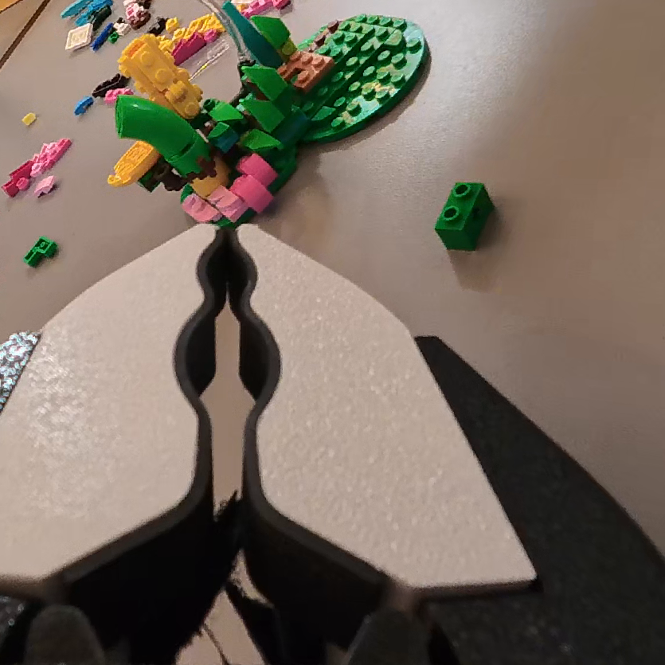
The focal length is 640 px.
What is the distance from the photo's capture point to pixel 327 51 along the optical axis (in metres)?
0.248

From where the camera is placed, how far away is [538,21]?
0.217 metres

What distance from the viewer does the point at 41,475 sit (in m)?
0.071

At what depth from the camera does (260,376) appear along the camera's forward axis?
102mm

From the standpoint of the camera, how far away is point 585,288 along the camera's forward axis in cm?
16.1

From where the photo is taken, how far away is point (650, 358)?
5.78 inches
